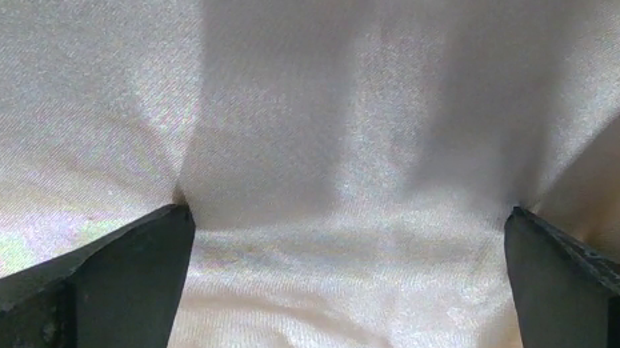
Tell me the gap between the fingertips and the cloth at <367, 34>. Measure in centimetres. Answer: 5.3 cm
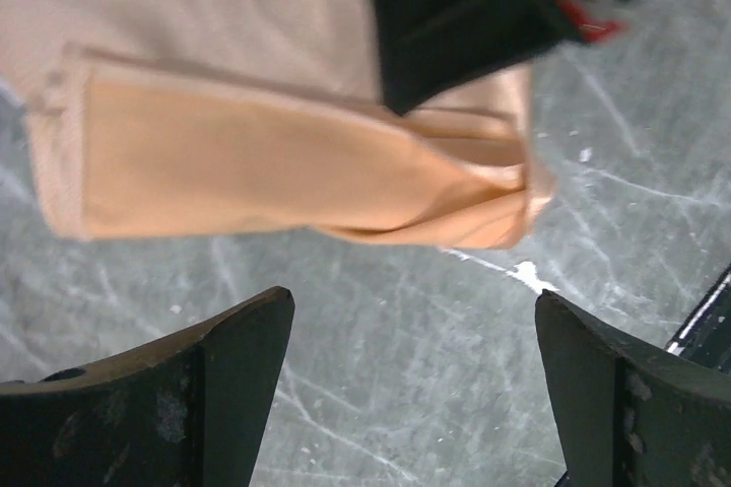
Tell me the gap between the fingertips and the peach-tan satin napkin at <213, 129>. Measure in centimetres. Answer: 15.1 cm
